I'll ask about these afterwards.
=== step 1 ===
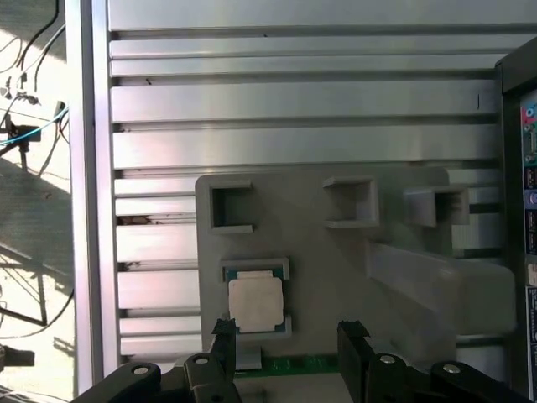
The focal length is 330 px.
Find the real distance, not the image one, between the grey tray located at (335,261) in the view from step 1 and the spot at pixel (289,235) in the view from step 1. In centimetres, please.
4.5 cm
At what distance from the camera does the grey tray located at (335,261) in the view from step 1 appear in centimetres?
28.0 cm
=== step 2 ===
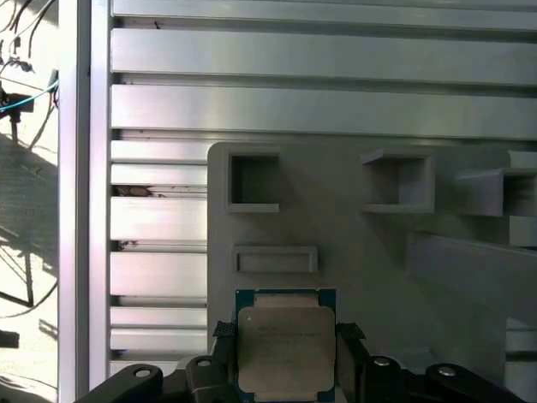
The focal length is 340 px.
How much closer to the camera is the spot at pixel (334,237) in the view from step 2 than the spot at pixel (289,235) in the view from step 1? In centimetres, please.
4.1 cm
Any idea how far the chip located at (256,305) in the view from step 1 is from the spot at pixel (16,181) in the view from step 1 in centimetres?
117.3 cm
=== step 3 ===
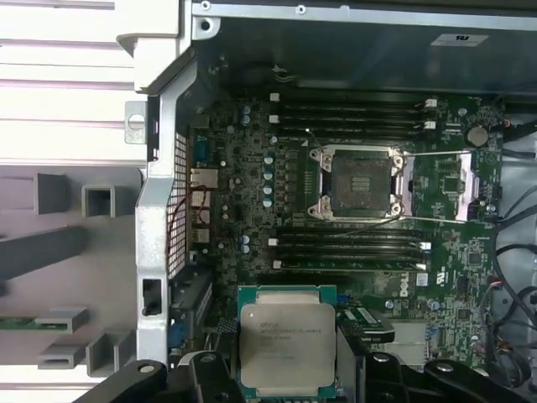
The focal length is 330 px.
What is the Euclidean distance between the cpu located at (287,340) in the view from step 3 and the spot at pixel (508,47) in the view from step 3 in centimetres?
24.1 cm
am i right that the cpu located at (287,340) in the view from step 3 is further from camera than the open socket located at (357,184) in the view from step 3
No
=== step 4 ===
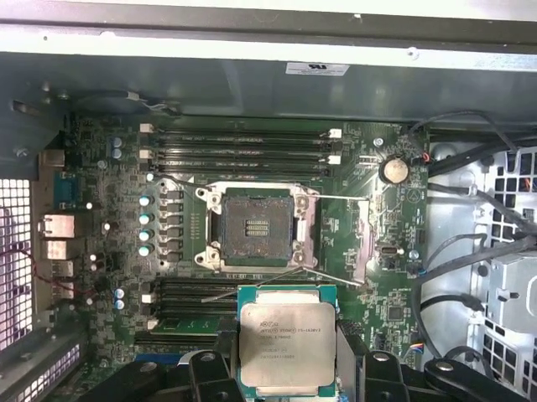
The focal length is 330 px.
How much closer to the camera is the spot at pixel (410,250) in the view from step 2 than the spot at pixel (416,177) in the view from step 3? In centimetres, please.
9.4 cm
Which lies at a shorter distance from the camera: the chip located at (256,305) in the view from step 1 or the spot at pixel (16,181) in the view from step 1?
The chip located at (256,305) in the view from step 1
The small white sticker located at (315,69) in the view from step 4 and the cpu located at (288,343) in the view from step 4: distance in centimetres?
13.1 cm
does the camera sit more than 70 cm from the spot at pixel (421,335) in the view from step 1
No
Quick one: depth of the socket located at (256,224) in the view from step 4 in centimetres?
27.7 cm
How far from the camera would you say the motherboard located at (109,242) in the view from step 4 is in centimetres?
27.8 cm
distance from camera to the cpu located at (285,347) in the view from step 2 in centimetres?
13.9 cm
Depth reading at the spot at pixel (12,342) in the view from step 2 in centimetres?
105.4 cm
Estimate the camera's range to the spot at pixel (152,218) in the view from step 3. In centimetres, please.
17.6 cm
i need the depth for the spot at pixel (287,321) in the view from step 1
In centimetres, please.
26.8 cm
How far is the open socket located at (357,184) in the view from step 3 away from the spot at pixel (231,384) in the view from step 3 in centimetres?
26.6 cm
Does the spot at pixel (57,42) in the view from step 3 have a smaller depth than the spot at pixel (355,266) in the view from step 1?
No
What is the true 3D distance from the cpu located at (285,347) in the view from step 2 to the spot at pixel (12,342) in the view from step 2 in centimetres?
129.1 cm
